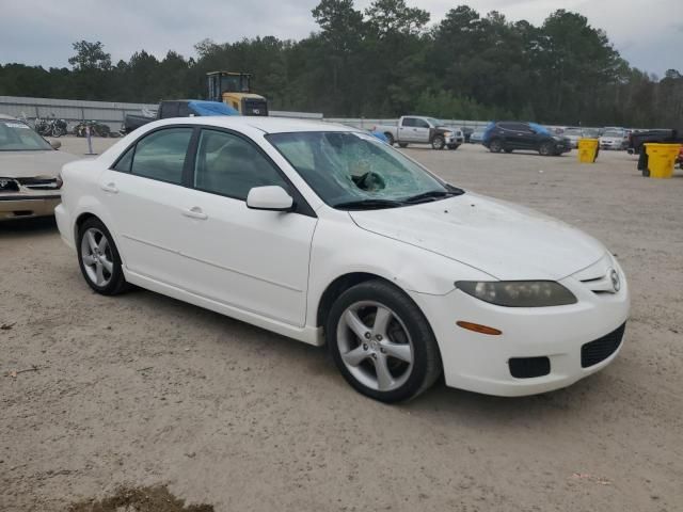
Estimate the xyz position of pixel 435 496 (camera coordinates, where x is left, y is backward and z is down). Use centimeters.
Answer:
(-40, -257, 103)

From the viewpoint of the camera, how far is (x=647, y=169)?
1875 cm

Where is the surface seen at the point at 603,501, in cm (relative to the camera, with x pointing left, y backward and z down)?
(-111, -254, 104)

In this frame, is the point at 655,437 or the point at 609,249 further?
the point at 609,249

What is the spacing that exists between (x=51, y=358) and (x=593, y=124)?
84412 millimetres

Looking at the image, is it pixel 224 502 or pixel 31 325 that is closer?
pixel 224 502

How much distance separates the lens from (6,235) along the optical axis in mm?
7441

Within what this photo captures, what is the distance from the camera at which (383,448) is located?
9.52ft

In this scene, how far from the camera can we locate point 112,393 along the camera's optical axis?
3.41m

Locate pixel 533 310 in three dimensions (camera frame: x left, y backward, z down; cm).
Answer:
(-93, -291, 27)

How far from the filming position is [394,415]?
3193mm

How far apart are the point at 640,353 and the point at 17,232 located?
23.6ft

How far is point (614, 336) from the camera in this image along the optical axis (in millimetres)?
3279

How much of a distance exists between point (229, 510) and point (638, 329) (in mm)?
3405

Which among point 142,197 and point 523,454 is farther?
point 142,197

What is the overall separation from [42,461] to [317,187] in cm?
205

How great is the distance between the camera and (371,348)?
3283mm

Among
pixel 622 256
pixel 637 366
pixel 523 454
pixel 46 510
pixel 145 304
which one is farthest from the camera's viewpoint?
pixel 622 256

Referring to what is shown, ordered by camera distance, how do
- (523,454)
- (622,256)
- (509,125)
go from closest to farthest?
(523,454) → (622,256) → (509,125)

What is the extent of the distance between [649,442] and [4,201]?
22.1 ft

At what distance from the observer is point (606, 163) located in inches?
965

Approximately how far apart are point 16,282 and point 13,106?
3834cm

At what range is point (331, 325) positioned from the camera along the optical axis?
11.2 feet
